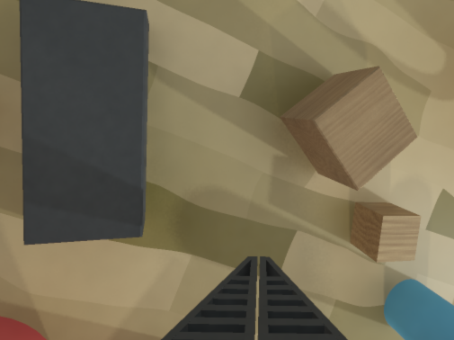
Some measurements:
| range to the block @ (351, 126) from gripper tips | 6.9 cm |
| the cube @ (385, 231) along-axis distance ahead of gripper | 3.6 cm |
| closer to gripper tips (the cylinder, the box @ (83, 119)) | the box |
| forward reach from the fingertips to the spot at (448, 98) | 8.1 cm |
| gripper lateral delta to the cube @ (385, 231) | 6.5 cm right |
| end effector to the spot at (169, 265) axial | 2.7 cm |
